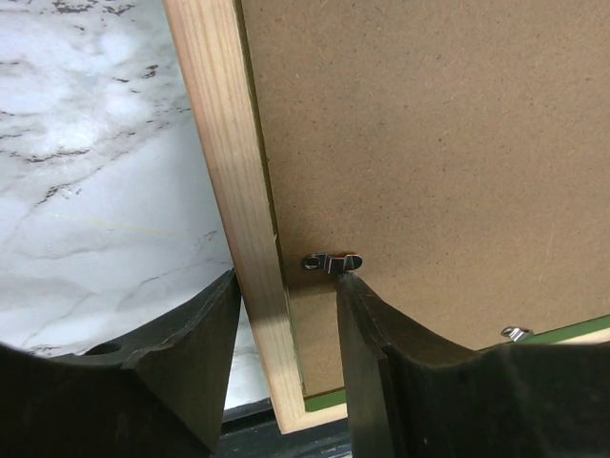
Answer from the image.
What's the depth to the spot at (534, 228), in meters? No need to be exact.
0.16 meters.
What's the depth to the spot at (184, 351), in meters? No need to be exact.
0.08 meters.
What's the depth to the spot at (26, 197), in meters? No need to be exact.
0.12 meters.
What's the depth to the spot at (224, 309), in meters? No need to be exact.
0.13 meters.
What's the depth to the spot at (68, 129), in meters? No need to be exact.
0.11 meters.
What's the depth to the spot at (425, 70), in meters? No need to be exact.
0.12 meters.
